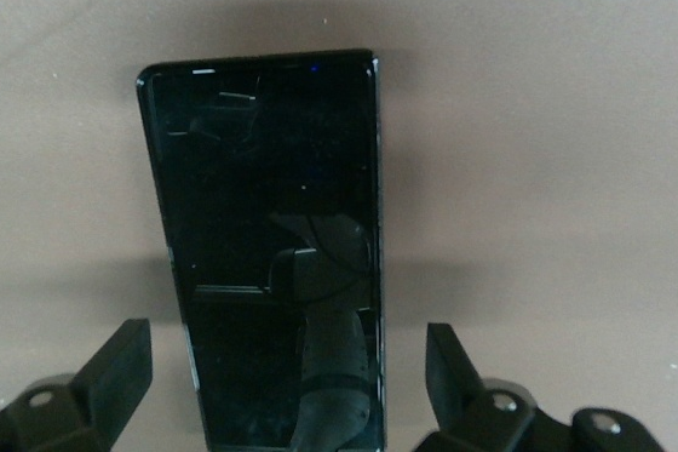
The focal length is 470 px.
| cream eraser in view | N. |
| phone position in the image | (266, 233) |
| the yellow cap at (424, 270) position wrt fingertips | Can't see any yellow cap. |
